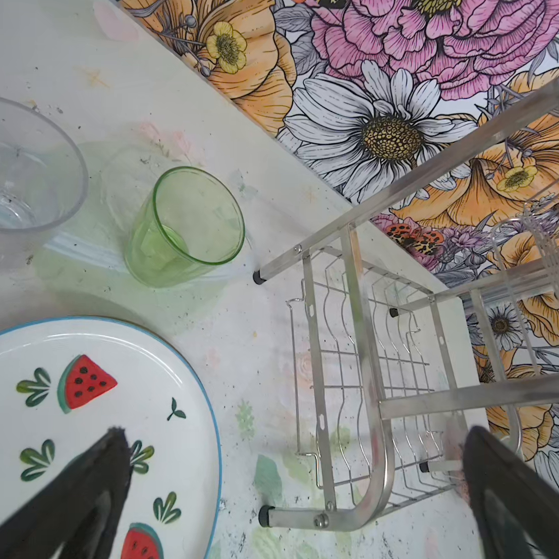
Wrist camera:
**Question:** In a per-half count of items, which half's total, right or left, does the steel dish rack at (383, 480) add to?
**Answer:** right

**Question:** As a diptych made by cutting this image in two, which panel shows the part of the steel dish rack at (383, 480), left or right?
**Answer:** right

